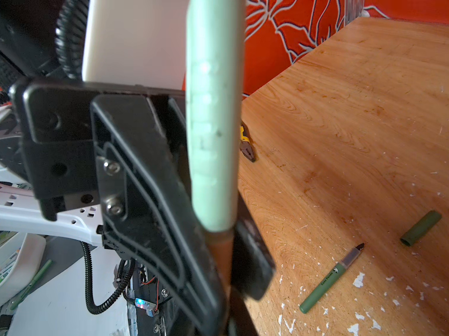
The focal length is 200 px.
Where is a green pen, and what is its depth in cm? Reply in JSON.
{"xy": [339, 269], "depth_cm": 27.1}
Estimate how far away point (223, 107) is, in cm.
5.1
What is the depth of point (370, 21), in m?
0.543
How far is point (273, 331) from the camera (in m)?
0.272
